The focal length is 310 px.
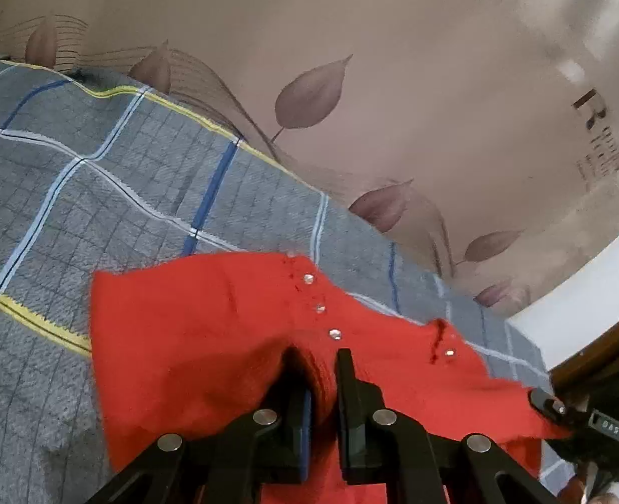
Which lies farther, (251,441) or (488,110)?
(488,110)

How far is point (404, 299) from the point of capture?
0.321 m

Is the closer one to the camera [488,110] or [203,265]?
[203,265]

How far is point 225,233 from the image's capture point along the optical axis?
22.6cm

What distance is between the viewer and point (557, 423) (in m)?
0.186

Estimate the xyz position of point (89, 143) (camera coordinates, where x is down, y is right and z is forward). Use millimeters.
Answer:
(-88, -172, 184)

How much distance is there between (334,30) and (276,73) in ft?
0.217

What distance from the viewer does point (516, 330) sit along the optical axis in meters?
0.501

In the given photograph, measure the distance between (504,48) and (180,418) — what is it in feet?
1.221

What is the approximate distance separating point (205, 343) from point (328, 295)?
11.4 cm

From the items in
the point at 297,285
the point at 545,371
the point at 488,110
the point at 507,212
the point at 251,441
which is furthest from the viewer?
the point at 545,371

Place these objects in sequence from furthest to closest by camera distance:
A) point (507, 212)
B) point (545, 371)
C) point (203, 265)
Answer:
point (545, 371)
point (507, 212)
point (203, 265)

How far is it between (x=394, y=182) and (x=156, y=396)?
30.2cm

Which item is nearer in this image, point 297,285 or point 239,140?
point 297,285

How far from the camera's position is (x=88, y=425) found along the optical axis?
9.2cm

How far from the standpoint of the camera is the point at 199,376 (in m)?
0.129

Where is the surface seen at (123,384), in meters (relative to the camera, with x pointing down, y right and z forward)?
(0.057, -0.084, 0.109)

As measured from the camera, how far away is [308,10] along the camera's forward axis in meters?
0.202

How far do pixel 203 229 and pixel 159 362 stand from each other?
0.366 feet

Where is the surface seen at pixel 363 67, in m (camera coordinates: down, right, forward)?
(-0.171, 0.047, 0.244)

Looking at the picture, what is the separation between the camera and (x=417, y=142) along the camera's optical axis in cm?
28.9

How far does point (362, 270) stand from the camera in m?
0.304

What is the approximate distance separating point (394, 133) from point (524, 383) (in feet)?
1.551
